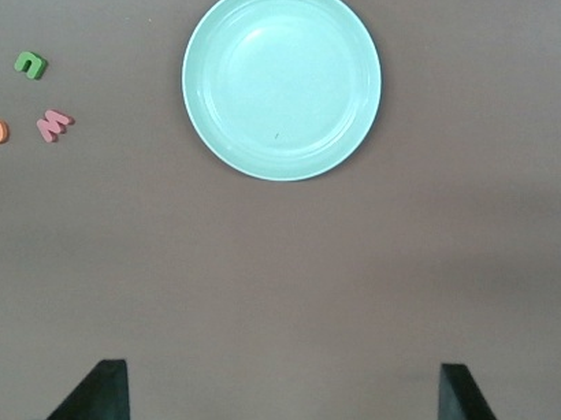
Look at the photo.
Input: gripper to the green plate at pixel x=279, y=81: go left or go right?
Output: Left
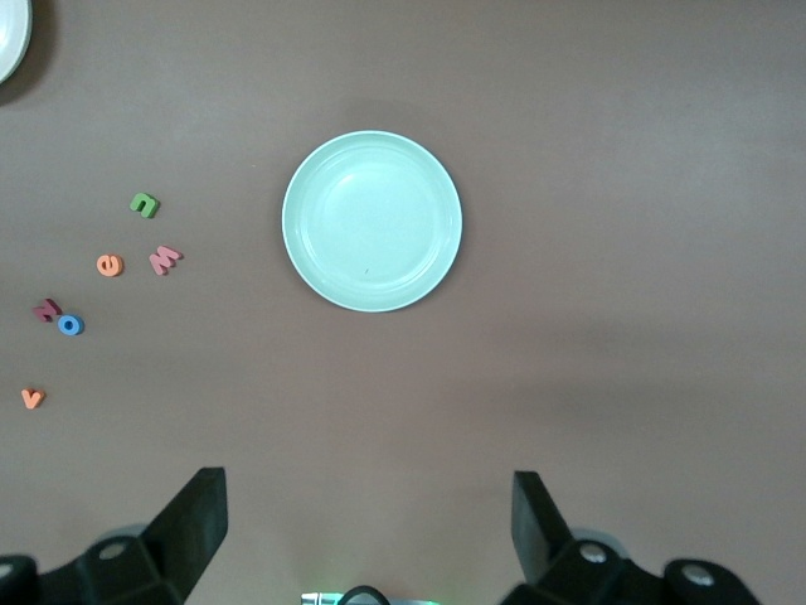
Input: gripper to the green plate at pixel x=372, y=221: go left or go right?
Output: Left
